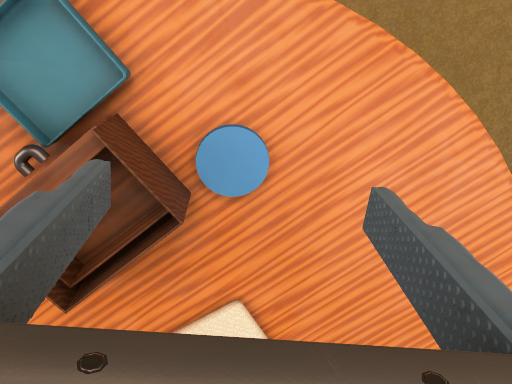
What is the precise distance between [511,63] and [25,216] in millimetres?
1458

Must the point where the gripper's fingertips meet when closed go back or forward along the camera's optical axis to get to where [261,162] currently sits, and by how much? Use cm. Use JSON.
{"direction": "forward", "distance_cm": 29.5}

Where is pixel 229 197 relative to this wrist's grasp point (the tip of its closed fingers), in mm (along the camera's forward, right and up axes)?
(322, -27, -5)

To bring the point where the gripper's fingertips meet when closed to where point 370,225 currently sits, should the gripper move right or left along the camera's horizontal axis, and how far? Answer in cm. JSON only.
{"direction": "right", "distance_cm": 6.4}

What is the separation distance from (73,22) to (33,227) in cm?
39.0

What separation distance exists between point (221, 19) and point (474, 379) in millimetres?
447

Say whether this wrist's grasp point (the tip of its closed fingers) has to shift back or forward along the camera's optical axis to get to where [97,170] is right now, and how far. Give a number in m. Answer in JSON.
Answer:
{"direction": "back", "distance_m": 0.024}

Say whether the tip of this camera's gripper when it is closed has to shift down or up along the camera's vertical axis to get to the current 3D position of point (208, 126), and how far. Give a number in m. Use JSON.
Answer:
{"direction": "up", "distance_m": 0.081}

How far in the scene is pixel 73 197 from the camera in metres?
0.15

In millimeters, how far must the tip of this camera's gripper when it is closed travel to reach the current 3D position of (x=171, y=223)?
269

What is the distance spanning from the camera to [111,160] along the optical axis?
0.49 m

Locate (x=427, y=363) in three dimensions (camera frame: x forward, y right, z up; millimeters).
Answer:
(77, 32, -32)

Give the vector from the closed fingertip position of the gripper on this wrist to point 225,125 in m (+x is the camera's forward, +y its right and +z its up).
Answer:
(0.284, -0.029, 0.081)

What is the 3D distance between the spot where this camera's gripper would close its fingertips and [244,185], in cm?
30.5

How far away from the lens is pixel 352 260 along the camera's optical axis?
0.57 metres

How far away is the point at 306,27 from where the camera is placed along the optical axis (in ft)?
1.51

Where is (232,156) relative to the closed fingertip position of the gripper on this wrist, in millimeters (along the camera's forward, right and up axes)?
(291, -21, 45)

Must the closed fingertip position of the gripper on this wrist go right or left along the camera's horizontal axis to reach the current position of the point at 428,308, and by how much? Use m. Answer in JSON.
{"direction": "right", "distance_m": 0.067}

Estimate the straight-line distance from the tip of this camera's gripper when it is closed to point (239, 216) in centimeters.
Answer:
33.3

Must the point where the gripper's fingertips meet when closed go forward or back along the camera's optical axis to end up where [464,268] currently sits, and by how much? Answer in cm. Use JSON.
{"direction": "back", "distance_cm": 7.3}
